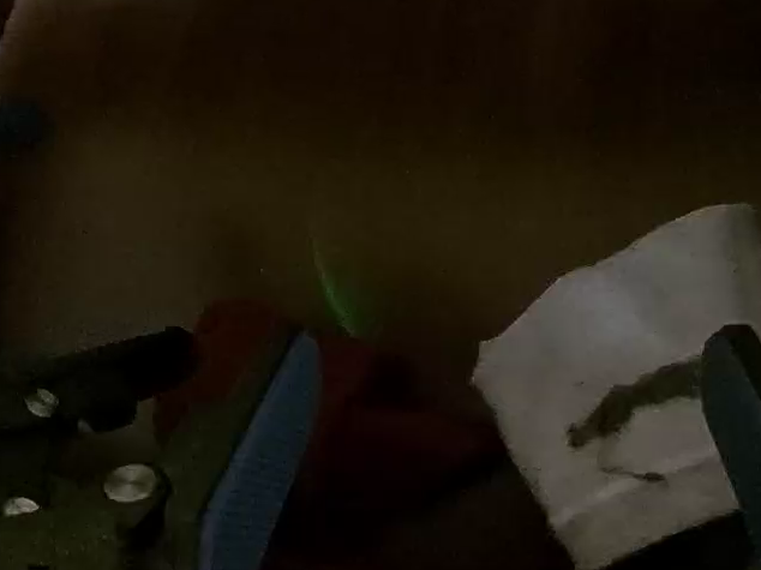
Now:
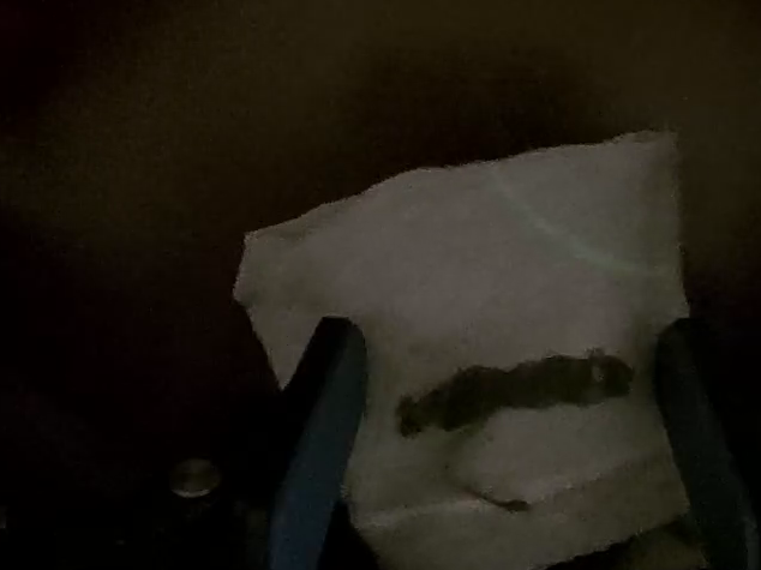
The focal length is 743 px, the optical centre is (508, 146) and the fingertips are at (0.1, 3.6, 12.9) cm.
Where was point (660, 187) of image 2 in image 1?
[744, 236]
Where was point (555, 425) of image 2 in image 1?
[675, 414]
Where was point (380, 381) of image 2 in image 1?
[555, 415]
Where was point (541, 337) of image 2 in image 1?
[659, 355]
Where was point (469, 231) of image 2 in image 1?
[607, 295]
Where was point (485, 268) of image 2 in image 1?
[619, 317]
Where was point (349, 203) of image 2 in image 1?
[535, 304]
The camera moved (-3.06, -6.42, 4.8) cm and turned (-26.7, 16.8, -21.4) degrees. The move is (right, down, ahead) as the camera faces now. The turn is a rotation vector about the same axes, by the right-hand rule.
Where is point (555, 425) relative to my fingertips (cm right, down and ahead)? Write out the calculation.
In image 1: (675, 414)
Lens distortion: significant, but it mostly cancels in the depth
With the camera's turn undone = (675, 414) rotated by (26.7, -16.8, 21.4) degrees = (413, 60)
Parallax in y = 60 - 425 = -365 px
Pixels from centre = 60 - 146 = -86 px
Depth = (focal length · move down - pixels from centre · move ahead) / parallax = (743 · (-6.42) - (-86) · 4.8) / (-365) = (-4770.06 - (-412.8)) / (-365) = -4357.26 / (-365) = 11.9 cm
Right of the camera ≈ 0.8 cm
Down from the camera ≈ 4.7 cm
From the fingertips = (right, down, depth) - fingertips = (0.8, 4.7, 11.9) - (0.1, 3.6, 12.9) = (0.7, 1.1, -1.0) cm
Between the fingers? yes
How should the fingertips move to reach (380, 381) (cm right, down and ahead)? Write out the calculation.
In image 1: (555, 415)
Lens distortion: small
With the camera's turn undone = (555, 415) rotated by (26.7, -16.8, 21.4) degrees = (302, 23)
Parallax in y = 23 - 381 = -358 px
Pixels from centre = 23 - 146 = -123 px
Depth = (focal length · move down - pixels from centre · move ahead) / parallax = (743 · (-6.42) - (-123) · 4.8) / (-358) = (-4770.06 - (-590.4)) / (-358) = -4179.66 / (-358) = 11.7 cm
Right of the camera ≈ -2.1 cm
Down from the camera ≈ 3.9 cm
From the fingertips = (right, down, depth) - fingertips = (-2.1, 3.9, 11.7) - (0.1, 3.6, 12.9) = (-2.2, 0.3, -1.2) cm
Between the fingers? maybe
